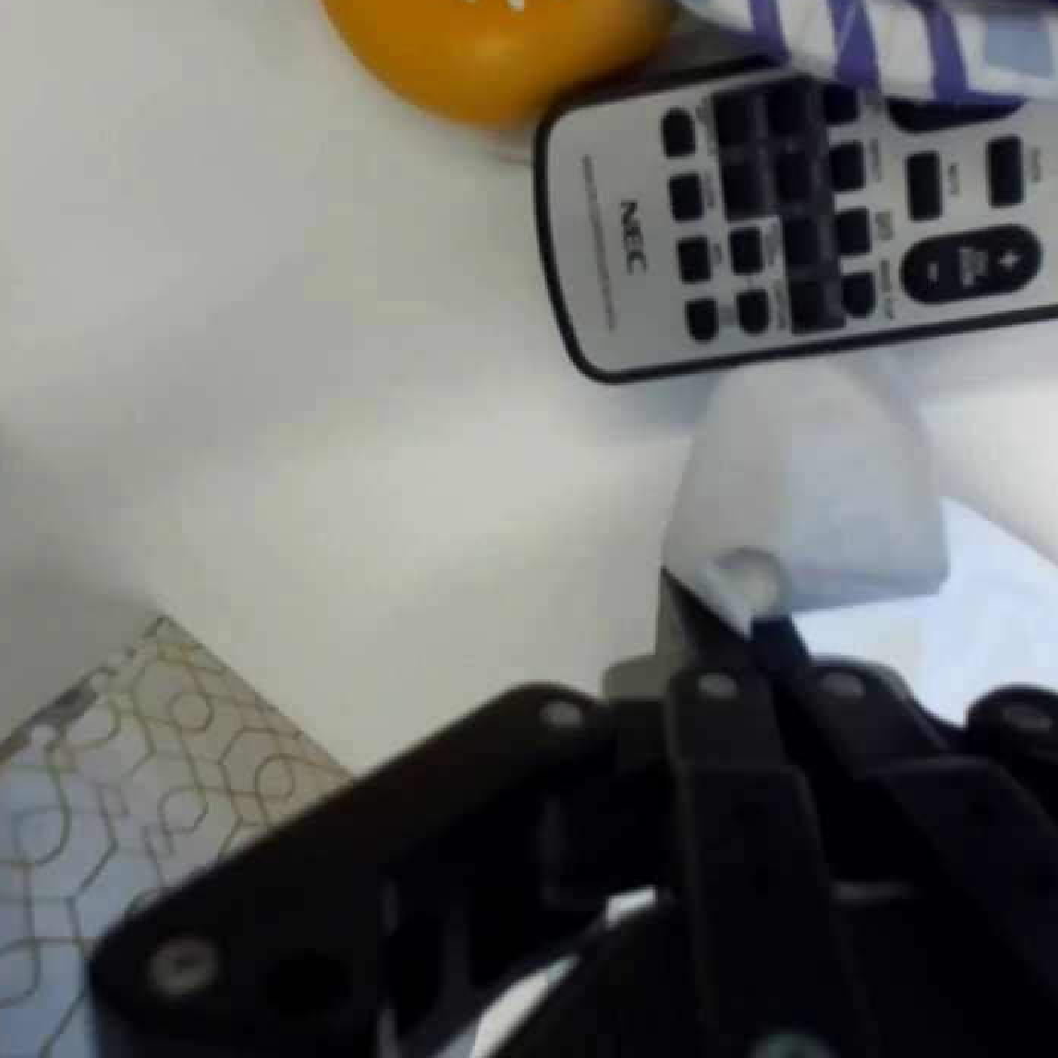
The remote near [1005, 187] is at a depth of 0.186m.
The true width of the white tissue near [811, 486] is 0.038m.
